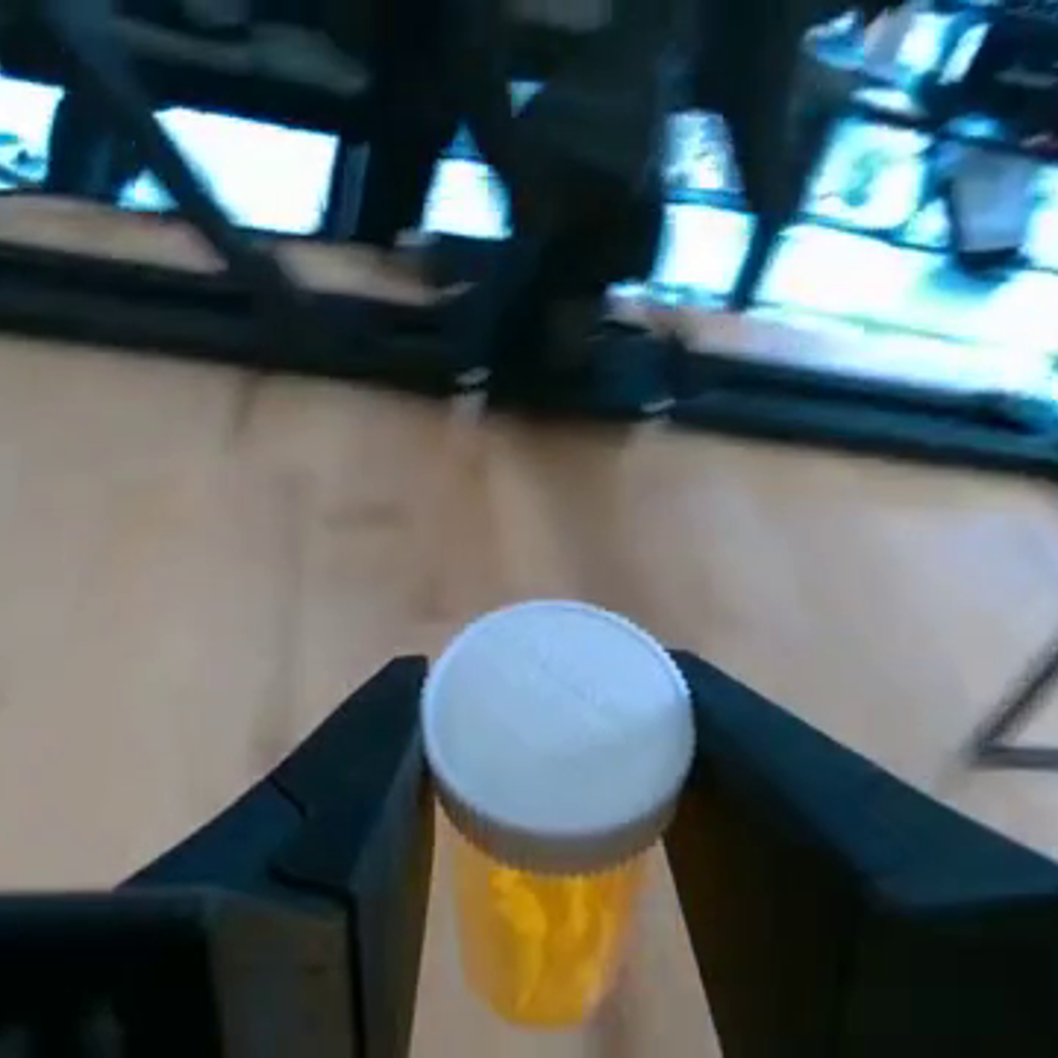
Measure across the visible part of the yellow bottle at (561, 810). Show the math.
Actual size ~ 2.1 cm
Edges: (454, 831), (679, 789)
Size in pixels = sqrt((679 - 454)**2 + (831 - 789)**2) = 229 px
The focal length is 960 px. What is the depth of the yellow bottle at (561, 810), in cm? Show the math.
Distance = focal length * actual size / size in pixels = 960 * 2.1 / 229 = 8.8 cm
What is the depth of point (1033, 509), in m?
0.573
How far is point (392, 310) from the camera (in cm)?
55.5
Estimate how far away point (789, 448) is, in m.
0.570
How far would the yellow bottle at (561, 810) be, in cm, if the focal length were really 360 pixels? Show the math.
Distance = focal length * actual size / size in pixels = 360 * 2.1 / 229 = 3.3 cm
